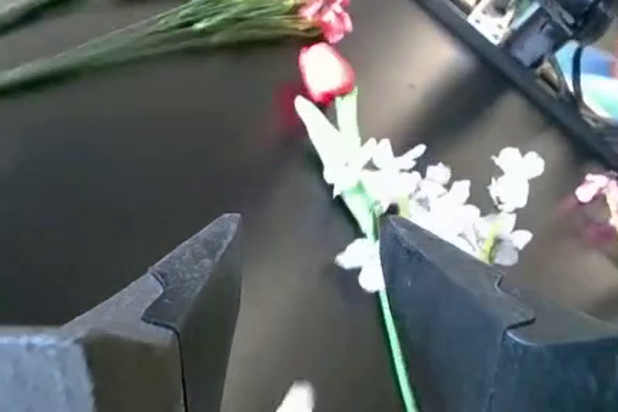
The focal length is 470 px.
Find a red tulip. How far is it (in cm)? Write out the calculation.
Location: (326, 70)
Opposite edges: (304, 79), (347, 62)
Size in pixels = sqrt((347 - 304)^2 + (79 - 62)^2) = 46 px
Real size: about 3.4 cm
Distance = focal length * real size / size in pixels = 470 * 3.4 / 46 = 34.7 cm
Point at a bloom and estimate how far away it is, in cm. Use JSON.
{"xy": [359, 256], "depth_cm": 27.1}
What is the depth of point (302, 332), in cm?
22.7
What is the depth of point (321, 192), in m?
0.293
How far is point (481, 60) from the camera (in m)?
0.587
